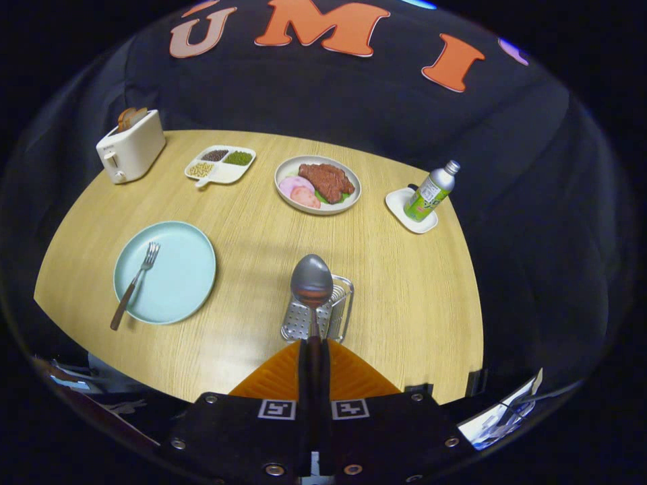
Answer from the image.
Depth-wise, how much farther is the green bottle at (432, 191) than the fork at (135, 283)? (Unit: centimetres) Number only. 14.9
Work out how much farther the small white dish at (400, 204) lies from the camera than the wooden table at (417, 296) does. (Unit: centimetres) Number only. 13.4
What's the distance from my viewpoint to the point at (478, 143)? (Unit: centimetres) Number only. 59.0
Depth to the light blue plate at (181, 269), please. (Unit: centimetres) Number only. 31.3
Which has the larger distance to the camera, the point at (169, 174) or the point at (218, 344)? point at (169, 174)
Which is closer to where the photo was taken from, the point at (149, 292) or the point at (399, 297)? point at (149, 292)
When you look at this picture and think about how far things are from the camera, which would you say is nearer, the point at (147, 227) or the point at (248, 141)? point at (147, 227)
